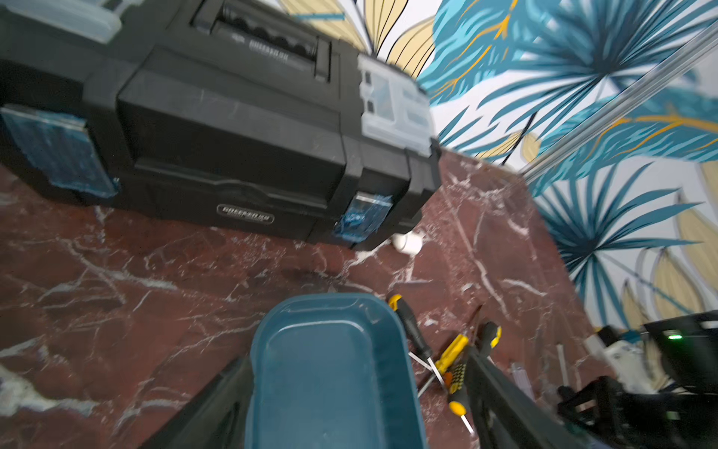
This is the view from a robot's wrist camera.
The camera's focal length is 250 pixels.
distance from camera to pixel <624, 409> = 308 millimetres
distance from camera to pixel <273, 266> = 328 millimetres
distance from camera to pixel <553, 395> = 425 millimetres
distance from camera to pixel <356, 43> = 464 millimetres
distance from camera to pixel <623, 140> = 608 millimetres
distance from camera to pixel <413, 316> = 360 millimetres
